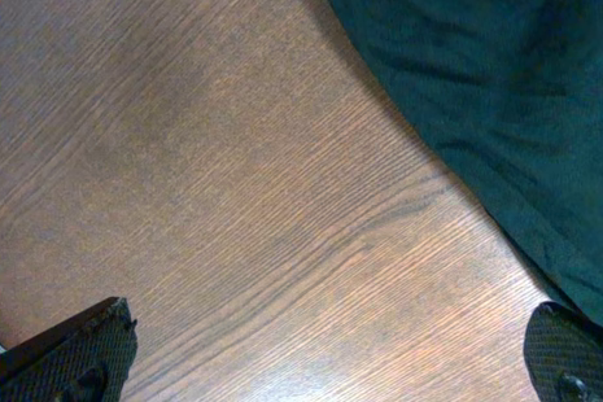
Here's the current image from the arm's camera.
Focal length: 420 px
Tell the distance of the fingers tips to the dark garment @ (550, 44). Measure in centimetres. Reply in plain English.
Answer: Distance from the claw tips to the dark garment @ (550, 44) is estimated at 21.5 cm.
